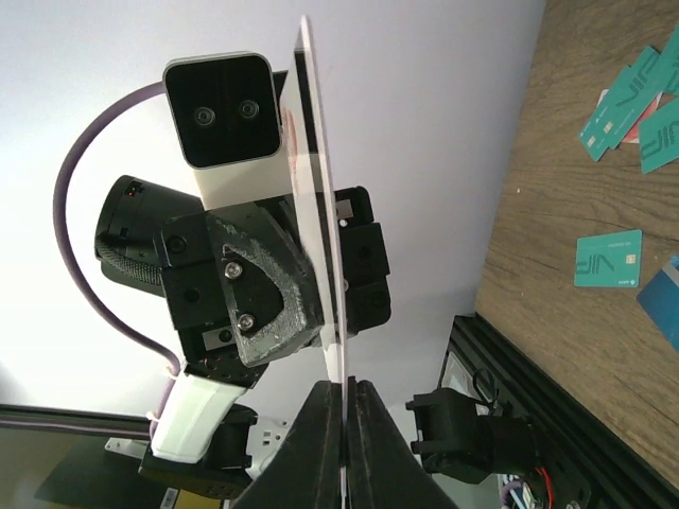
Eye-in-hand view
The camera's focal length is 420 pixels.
**Depth reading at the point at 475,203 in metres?**
0.726 m

**which one closer to camera, the point at 451,181 or the point at 535,440?**
the point at 535,440

**I want to know how far the point at 255,105 is from the camera. I need it in metres.**
0.174 m

**Estimate depth: the point at 631,280. I need it in metres.**
0.382 m

**What's the depth of the point at 142,196 in this frame in metres?**
0.244 m

**So how far away from us is the point at 571,223 in this picture in metres?**
0.478 m

